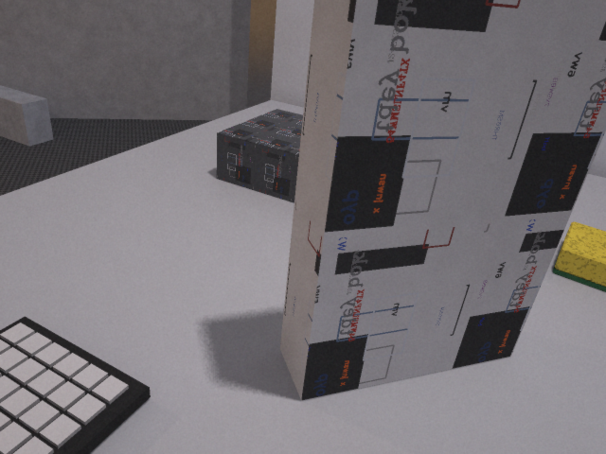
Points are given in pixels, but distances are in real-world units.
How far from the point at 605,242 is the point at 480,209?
32.6 cm

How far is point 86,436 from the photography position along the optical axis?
11.30 inches

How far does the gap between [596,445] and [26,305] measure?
1.494 feet

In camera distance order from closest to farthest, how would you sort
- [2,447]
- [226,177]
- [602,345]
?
[2,447] < [602,345] < [226,177]

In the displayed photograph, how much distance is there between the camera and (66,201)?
56.8 centimetres

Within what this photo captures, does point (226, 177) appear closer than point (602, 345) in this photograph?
No

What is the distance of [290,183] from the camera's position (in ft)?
2.02

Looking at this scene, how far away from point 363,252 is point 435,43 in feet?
0.41

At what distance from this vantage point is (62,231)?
51.0 cm

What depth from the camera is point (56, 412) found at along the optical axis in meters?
0.30

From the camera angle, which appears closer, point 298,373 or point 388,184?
point 388,184

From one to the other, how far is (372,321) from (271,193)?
0.34 meters

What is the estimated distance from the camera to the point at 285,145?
617 mm

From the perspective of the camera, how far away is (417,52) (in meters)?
0.24

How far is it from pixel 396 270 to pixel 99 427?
0.690 ft

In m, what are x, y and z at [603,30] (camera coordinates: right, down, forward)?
(0.171, -0.112, 0.269)

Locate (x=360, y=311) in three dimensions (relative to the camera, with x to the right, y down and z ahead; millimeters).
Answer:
(38, 57, 317)

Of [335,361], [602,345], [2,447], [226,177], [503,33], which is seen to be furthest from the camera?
[226,177]

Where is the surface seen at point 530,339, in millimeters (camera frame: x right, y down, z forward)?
(206, 102, 429)

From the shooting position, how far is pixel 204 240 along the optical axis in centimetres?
52.2

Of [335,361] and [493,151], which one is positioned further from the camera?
[335,361]

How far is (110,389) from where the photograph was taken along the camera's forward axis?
316mm

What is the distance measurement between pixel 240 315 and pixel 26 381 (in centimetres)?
16.7
